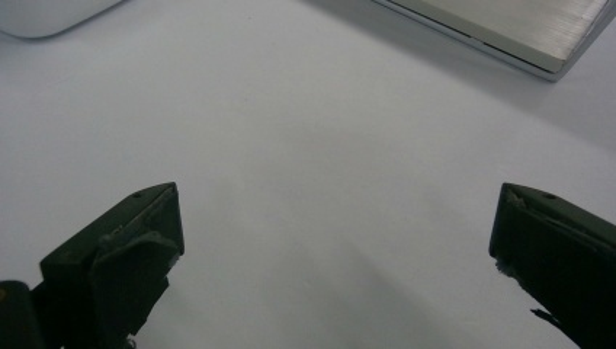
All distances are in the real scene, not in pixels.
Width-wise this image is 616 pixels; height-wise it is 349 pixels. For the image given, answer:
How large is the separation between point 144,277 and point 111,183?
0.343 ft

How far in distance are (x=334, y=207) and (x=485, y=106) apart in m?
0.123

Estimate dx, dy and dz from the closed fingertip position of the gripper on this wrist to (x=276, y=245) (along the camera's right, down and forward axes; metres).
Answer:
(-0.022, 0.025, 0.027)

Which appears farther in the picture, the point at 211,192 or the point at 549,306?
the point at 211,192

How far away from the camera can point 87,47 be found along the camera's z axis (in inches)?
8.44

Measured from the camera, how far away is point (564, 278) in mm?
65

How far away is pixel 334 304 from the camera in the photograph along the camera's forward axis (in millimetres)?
127

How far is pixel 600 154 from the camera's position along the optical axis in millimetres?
177

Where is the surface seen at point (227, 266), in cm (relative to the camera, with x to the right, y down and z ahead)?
(-3.4, 3.9, 13.4)

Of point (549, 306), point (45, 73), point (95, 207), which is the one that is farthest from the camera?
point (45, 73)

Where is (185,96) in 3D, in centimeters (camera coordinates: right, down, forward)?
(-7.4, -4.7, 19.1)

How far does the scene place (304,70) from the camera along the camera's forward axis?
0.210 meters

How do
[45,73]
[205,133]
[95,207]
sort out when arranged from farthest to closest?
[45,73]
[205,133]
[95,207]

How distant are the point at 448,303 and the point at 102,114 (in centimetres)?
20.2

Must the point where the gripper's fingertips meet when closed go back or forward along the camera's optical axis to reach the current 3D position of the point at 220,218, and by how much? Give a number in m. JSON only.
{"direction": "forward", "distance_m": 0.034}

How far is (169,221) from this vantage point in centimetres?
8.2

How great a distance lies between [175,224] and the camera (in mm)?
85

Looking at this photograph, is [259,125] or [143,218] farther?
[259,125]

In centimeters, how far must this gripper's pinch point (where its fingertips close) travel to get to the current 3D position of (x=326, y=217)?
3.9

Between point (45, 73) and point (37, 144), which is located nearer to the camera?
point (37, 144)

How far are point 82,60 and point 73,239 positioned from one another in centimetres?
19.7

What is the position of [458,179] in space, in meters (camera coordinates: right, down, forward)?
(0.079, 0.003, 0.164)

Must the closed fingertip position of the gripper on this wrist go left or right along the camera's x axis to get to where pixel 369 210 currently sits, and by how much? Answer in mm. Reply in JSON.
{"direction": "right", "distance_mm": 21}

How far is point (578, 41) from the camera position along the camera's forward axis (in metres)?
0.219

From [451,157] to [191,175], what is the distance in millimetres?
138

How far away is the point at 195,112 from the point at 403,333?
154mm

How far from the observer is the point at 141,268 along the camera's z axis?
0.070 meters
